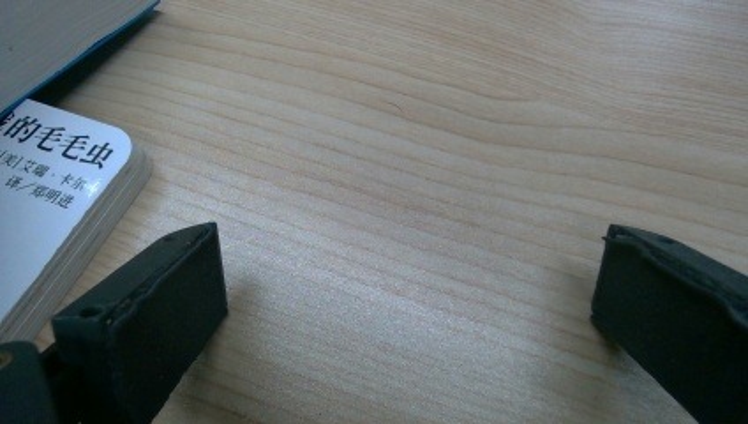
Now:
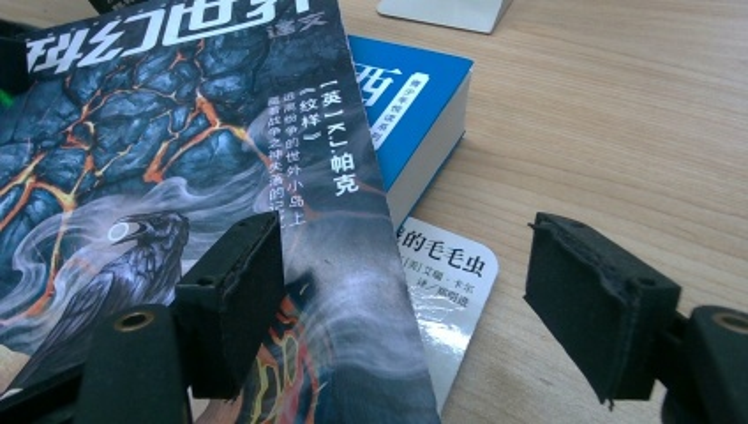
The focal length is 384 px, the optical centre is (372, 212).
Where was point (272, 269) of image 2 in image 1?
on the gripper
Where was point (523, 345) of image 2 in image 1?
hidden
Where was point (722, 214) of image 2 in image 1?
[436, 85]
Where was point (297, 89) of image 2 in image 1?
out of view
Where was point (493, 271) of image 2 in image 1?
[121, 159]
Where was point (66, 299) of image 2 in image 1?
out of view
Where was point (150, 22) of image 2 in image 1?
out of view
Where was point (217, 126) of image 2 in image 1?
out of view
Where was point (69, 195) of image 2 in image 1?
out of view
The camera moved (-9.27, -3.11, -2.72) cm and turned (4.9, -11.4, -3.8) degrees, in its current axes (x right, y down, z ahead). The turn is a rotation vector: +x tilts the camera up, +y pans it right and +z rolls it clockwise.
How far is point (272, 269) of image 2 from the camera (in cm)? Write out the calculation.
Match in image 1: it moves with the camera, so can't triangulate
Depth by eye ≈ 8.3 cm
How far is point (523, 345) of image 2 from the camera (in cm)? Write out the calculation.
Match in image 1: hidden, so can't triangulate
Depth by eye ≈ 14.1 cm
